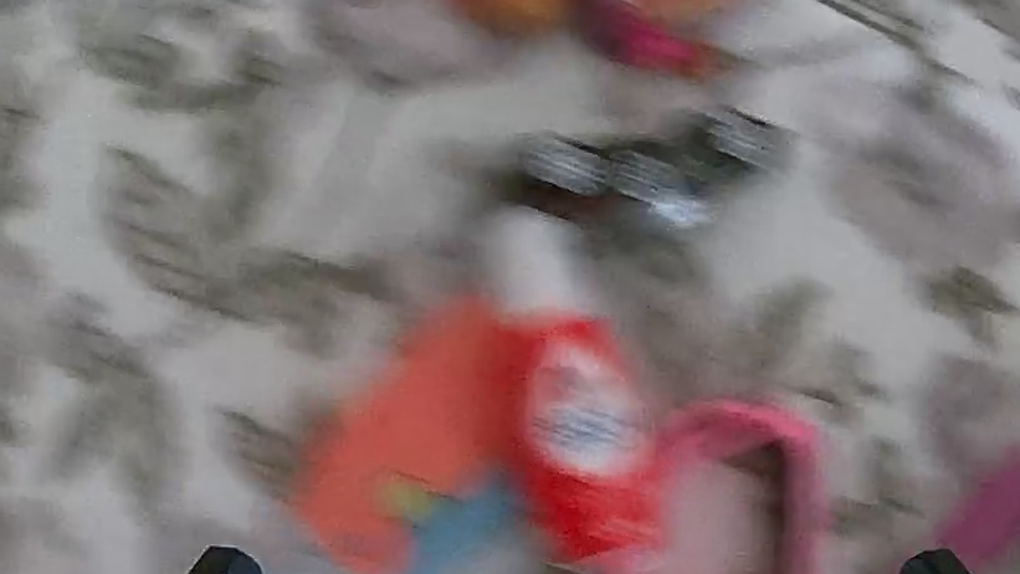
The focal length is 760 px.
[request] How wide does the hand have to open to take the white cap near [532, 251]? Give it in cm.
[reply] 1.9 centimeters
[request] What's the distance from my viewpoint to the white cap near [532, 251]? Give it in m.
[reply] 0.156 meters
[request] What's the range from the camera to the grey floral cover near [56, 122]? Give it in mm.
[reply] 190 millimeters
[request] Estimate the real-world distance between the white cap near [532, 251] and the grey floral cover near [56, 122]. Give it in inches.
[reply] 6.4 inches
